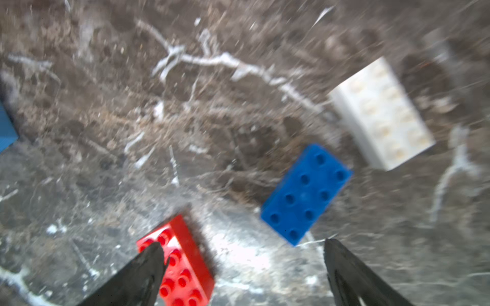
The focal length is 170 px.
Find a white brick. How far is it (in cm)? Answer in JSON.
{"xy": [381, 114], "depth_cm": 11.3}
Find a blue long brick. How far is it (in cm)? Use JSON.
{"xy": [306, 194], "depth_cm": 11.8}
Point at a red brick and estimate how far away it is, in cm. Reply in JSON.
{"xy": [183, 265], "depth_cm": 12.8}
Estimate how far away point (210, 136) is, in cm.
14.5
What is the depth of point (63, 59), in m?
0.157
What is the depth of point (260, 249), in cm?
14.3
